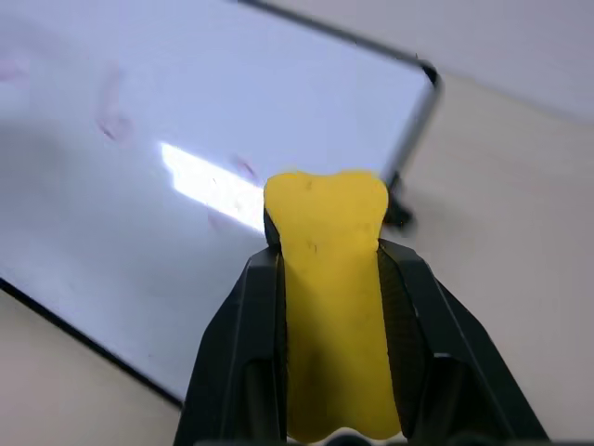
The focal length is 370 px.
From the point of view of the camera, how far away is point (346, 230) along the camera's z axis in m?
0.098

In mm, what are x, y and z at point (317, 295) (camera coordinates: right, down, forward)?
(6, 18, 88)

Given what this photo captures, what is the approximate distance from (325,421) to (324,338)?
1.8 cm

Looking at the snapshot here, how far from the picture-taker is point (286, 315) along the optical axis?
0.272 ft

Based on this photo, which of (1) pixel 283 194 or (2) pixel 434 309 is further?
(1) pixel 283 194

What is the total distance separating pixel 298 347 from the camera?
8.3 cm

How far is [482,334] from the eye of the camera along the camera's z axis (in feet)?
0.214

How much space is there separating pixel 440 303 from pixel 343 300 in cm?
2.5

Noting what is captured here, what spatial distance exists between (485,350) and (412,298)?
0.59 inches

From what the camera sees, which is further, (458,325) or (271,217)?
(271,217)

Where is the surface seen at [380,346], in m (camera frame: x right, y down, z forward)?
(0.021, 0.029, 0.085)

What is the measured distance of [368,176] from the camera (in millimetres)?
107

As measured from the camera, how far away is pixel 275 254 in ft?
0.303

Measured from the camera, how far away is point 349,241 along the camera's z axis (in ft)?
0.315

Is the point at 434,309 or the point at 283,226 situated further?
the point at 283,226

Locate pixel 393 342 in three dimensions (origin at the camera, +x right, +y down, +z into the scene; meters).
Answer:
(0.022, 0.026, 0.080)

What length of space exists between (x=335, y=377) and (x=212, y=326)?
34 millimetres

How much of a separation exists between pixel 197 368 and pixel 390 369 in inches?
1.74

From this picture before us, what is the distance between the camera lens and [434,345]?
2.49 inches

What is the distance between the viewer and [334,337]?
85 mm
